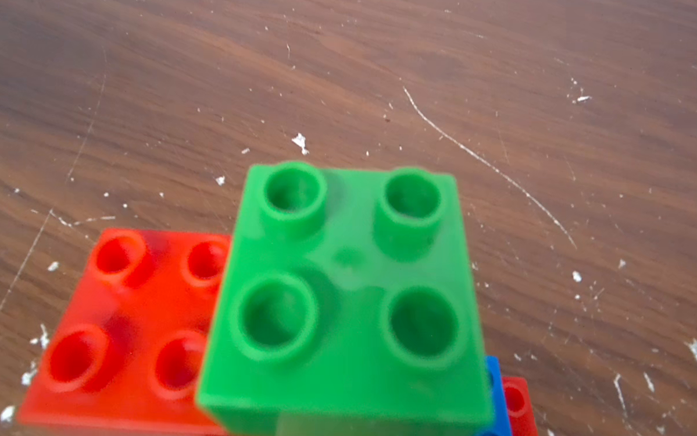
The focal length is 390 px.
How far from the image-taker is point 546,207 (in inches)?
8.95

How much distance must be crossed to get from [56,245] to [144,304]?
179mm

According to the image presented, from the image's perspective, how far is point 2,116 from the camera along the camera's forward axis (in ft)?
0.782

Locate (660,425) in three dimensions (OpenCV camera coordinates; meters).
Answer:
(0.129, 0.080, 0.178)

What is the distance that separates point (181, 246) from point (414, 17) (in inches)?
11.72

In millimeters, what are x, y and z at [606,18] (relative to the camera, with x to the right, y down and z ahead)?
(208, -152, 322)

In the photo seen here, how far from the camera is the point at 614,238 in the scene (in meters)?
0.220

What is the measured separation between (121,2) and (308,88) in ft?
0.620

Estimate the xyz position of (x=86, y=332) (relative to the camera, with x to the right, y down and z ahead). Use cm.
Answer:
(-4.1, 1.6, 6.0)

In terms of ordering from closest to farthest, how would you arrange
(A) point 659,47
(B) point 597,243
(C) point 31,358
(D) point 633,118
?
1. (C) point 31,358
2. (B) point 597,243
3. (D) point 633,118
4. (A) point 659,47

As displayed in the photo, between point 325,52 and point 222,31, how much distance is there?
0.084 meters

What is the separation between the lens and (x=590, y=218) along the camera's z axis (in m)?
0.225

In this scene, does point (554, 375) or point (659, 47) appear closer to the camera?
point (554, 375)

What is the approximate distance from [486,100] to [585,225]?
9.6 centimetres

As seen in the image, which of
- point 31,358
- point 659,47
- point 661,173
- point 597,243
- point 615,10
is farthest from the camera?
point 615,10

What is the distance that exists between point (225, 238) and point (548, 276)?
0.609 ft

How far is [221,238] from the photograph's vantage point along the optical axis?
2.76 inches

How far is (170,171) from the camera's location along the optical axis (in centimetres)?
22.5

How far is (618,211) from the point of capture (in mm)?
229

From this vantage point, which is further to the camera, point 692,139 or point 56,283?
point 692,139

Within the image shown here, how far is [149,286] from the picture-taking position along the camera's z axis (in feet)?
0.220

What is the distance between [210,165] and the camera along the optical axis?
22.9 centimetres

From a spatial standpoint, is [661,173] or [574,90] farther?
[574,90]
